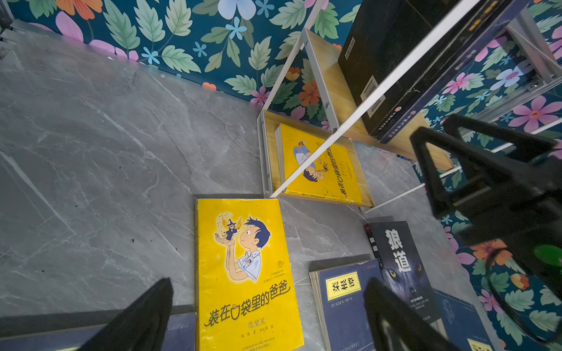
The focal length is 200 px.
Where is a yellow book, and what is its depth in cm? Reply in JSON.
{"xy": [248, 318], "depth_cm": 27.2}
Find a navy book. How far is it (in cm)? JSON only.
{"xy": [340, 283], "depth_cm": 35.9}
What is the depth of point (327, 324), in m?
0.320
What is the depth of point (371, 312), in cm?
8.7
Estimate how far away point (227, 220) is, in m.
0.318
